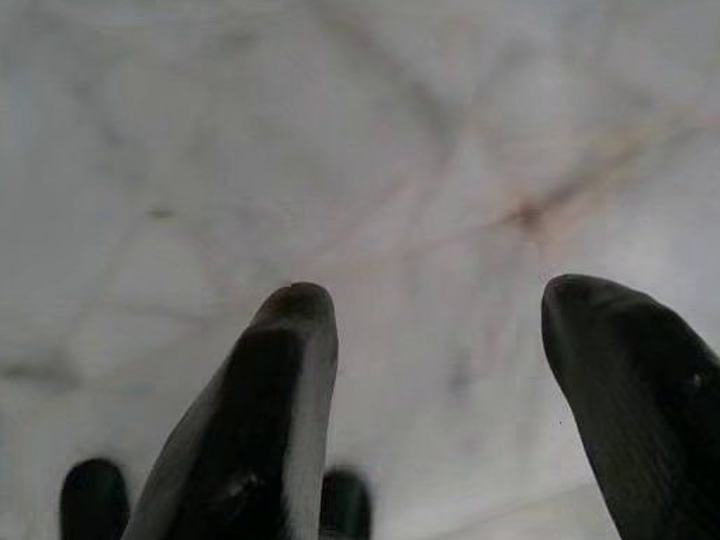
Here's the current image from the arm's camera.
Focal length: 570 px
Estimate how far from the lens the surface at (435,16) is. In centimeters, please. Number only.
80.8
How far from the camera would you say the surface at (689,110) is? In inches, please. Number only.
29.9
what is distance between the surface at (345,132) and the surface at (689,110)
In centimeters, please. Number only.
47.7
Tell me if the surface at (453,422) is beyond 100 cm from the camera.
no
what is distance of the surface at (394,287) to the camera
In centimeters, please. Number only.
68.4
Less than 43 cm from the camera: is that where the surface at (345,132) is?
no
